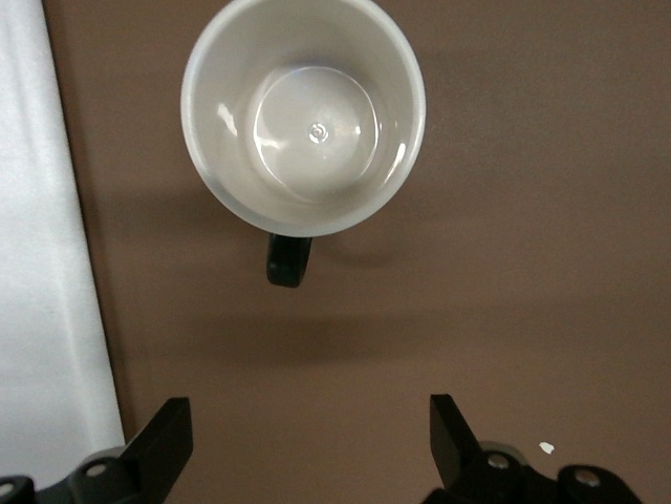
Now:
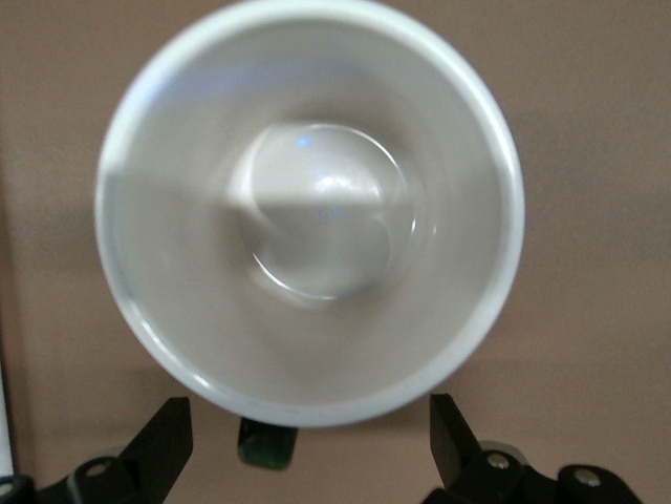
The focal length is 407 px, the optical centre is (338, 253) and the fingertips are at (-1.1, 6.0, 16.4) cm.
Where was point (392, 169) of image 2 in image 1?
[364, 98]
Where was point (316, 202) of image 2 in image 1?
[308, 123]
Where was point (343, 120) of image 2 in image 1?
[326, 62]
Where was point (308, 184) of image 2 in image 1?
[303, 111]
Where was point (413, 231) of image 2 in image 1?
[380, 142]
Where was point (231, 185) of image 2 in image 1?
[248, 114]
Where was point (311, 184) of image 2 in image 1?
[305, 111]
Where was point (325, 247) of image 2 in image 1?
[317, 157]
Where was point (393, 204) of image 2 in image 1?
[365, 123]
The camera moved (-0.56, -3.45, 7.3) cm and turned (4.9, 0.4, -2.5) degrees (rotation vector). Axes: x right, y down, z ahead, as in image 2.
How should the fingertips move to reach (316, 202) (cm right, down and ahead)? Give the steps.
In image 1: (308, 123)
Lens distortion: small
Without the rotation = (308, 123) rotated by (-4.9, -0.4, 2.5) degrees = (311, 159)
Shift in y = 159 - 202 = -43 px
Pixels from centre = 159 - 253 = -94 px
Depth = (focal length × move down - pixels from centre × move ahead) / shift = (407 × (-3.45) - (-94) × 7.3) / (-43) = (-1404.15 - (-686.2)) / (-43) = -717.95 / (-43) = 16.7 cm
Right of the camera = (x - centre x) × depth / focal length = (316 - 338) × 16.7 / 407 = -0.9 cm
Down from the camera = (y - centre y) × depth / focal length = (202 - 253) × 16.7 / 407 = -2.1 cm
From the fingertips = (right, down, depth) - fingertips = (-0.9, -2.1, 16.7) - (-1.1, 6.0, 16.4) = (0.2, -8.1, 0.3) cm
Between the fingers? no
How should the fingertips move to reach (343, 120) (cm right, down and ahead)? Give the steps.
In image 1: (326, 62)
Lens distortion: small, but the point shifts too little to triangulate reliably
Estimated depth ≈ 15.8 cm
Right of the camera = (x - centre x) × depth / focal length = (343 - 338) × 15.8 / 407 = 0.2 cm
Down from the camera = (y - centre y) × depth / focal length = (120 - 253) × 15.8 / 407 = -5.2 cm
From the fingertips = (right, down, depth) - fingertips = (0.2, -5.2, 15.8) - (-1.1, 6.0, 16.4) = (1.3, -11.2, -0.6) cm
Between the fingers? no
